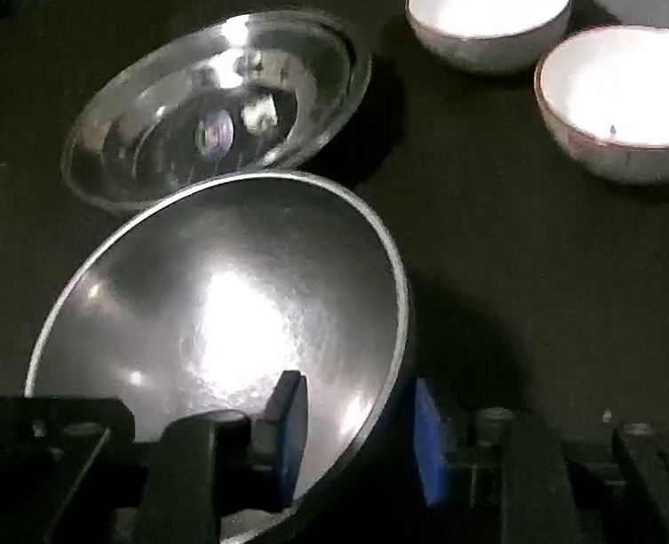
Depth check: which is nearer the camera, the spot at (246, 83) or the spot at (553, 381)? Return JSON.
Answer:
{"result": "spot at (553, 381)"}
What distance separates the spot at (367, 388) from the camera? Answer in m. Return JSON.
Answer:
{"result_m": 0.178}
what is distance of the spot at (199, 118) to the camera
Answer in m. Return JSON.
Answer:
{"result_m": 0.362}
